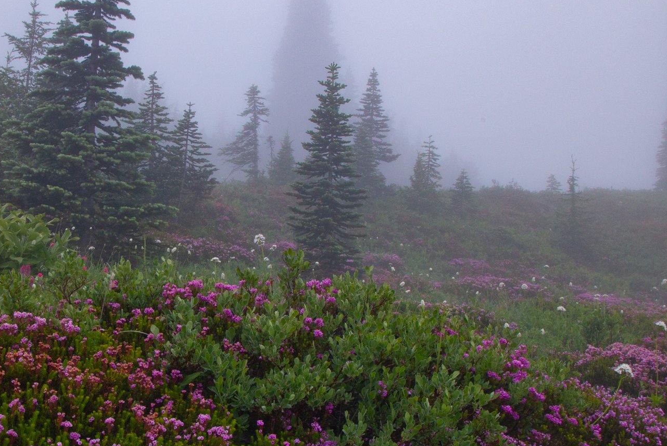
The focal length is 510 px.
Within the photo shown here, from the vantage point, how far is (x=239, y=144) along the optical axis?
1893 inches

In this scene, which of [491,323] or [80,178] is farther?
[80,178]

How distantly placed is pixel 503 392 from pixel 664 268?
105ft

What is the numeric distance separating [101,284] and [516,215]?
36203 millimetres

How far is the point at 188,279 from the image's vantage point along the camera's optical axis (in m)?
4.77

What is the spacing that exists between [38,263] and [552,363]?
636cm

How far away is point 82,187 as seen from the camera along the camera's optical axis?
1296 centimetres

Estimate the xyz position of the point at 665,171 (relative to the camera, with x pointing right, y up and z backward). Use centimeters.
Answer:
(3301, 487, -6068)

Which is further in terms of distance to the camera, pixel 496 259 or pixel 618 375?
pixel 496 259

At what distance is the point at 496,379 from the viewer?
13.5 feet

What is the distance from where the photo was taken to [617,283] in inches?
1082

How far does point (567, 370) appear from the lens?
6.51m

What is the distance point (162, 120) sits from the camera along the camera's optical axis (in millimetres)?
25096

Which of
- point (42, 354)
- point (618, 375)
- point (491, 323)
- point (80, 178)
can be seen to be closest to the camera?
point (42, 354)

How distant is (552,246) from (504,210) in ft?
21.3

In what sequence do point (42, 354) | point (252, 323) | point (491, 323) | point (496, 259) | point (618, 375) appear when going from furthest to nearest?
1. point (496, 259)
2. point (491, 323)
3. point (618, 375)
4. point (252, 323)
5. point (42, 354)

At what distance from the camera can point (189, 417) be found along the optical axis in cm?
273

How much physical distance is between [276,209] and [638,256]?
20754mm

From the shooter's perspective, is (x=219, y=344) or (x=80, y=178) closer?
(x=219, y=344)

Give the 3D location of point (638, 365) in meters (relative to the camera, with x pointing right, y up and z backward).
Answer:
(4.25, -2.10, -8.19)

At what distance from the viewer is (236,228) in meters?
23.8

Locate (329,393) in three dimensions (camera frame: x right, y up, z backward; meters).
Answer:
(-0.04, -1.05, -3.12)

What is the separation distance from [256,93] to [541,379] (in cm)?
4541
